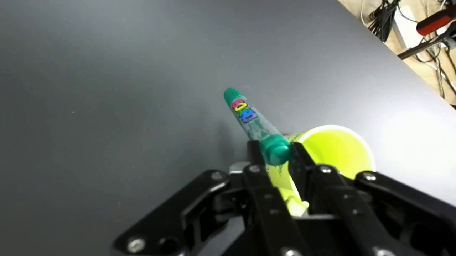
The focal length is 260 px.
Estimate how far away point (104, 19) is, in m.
0.329
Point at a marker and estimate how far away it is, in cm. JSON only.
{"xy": [262, 132], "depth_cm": 18.1}
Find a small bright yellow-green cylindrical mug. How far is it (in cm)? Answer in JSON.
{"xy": [337, 148], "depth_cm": 29.9}
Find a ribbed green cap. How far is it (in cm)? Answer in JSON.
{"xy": [232, 93], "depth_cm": 25.5}
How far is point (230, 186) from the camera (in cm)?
12.2
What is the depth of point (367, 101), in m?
0.364
